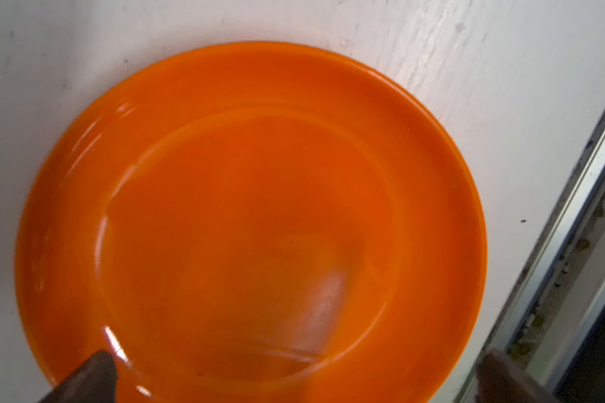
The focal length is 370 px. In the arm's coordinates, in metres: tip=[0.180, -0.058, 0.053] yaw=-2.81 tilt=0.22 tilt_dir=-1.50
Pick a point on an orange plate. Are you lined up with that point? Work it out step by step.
Orange plate: pixel (251, 256)
Where the gripper would land: (285, 272)
Offset right in the picture: about -0.013 m
Offset up in the picture: about 0.006 m
Picture right, in the arm's axes = (cos(yaw), sin(yaw)) = (cos(-2.81), sin(-2.81)) = (-0.946, -0.326)
Picture up, in the arm's axes = (-sin(yaw), cos(yaw)) = (0.326, -0.946)
Move = offset right * picture right + offset up * picture up = -0.013 * (-0.946, -0.326) + 0.006 * (0.326, -0.946) = (0.014, -0.001) m
Target = tip + move = (0.180, -0.058) + (0.014, -0.001) = (0.194, -0.059) m
Distance to move = sqrt(0.014^2 + (-0.001)^2) = 0.014 m
Lined up (within 0.02 m)? 0.014 < 0.02, so yes
